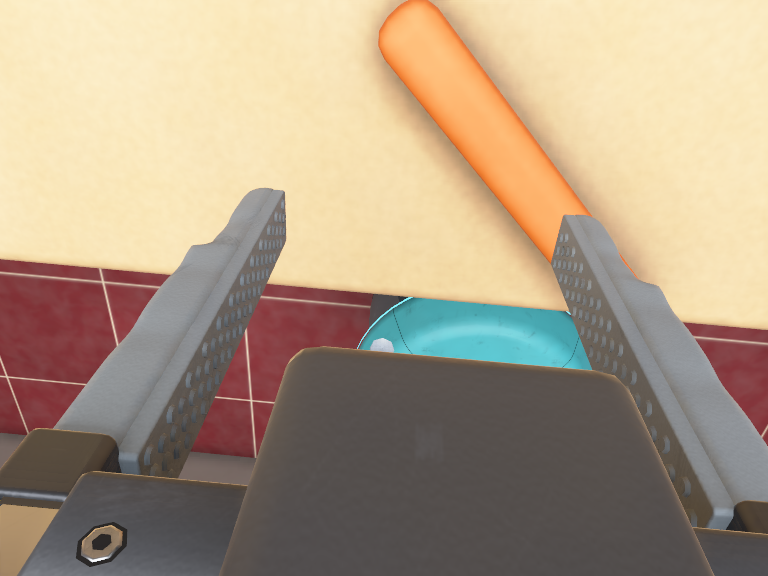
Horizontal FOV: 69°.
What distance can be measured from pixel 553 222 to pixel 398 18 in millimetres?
100

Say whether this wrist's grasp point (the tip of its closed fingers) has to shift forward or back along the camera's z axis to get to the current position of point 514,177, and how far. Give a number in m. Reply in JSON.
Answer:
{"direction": "forward", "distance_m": 0.056}

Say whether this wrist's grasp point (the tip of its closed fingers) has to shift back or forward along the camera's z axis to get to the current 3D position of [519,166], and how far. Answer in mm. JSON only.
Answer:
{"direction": "forward", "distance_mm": 53}

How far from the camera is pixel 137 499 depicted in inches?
2.40

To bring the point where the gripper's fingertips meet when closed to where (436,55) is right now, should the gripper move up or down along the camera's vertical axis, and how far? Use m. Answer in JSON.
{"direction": "up", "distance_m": 0.066}

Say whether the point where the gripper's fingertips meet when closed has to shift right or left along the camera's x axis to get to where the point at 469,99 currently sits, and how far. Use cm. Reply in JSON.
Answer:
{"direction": "right", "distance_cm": 2.1}

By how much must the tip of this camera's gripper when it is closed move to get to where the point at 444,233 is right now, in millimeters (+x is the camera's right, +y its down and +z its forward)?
(18, -8, 99)

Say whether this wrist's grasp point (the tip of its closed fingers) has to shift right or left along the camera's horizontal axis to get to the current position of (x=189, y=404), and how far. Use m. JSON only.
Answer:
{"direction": "left", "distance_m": 0.045}

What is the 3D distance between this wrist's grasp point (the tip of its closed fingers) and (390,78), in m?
0.094

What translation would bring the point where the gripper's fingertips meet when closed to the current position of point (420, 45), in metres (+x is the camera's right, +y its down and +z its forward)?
(0.002, -0.069, 0.033)

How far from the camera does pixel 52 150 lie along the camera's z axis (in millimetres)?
258

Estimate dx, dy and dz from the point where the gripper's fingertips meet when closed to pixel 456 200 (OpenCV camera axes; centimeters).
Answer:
(2.2, -2.2, 9.0)

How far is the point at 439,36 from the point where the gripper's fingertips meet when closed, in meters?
0.079

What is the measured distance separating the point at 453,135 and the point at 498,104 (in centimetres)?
2.0

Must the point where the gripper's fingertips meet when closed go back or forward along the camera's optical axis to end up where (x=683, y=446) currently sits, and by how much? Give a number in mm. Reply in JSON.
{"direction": "back", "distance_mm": 80}

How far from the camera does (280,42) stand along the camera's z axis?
0.227m

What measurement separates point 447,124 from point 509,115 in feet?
0.079

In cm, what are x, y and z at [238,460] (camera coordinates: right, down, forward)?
(-37.5, 44.4, 144.0)

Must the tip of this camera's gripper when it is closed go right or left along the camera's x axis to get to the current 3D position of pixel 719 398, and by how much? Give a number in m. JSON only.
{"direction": "right", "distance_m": 0.047}

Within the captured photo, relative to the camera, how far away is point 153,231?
27.6 cm
